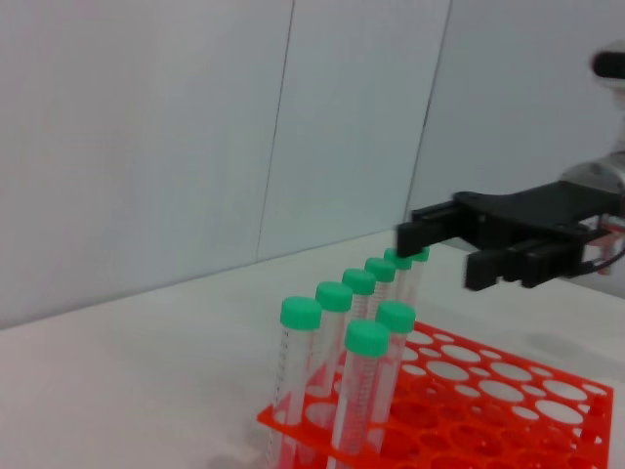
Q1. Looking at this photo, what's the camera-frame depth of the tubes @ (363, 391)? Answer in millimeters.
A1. 296

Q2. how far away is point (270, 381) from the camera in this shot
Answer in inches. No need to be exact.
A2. 18

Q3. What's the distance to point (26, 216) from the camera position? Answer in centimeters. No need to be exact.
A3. 46

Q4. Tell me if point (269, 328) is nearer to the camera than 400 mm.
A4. No.

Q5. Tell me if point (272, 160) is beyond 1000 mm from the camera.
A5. No.

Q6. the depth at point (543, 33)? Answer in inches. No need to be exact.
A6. 35

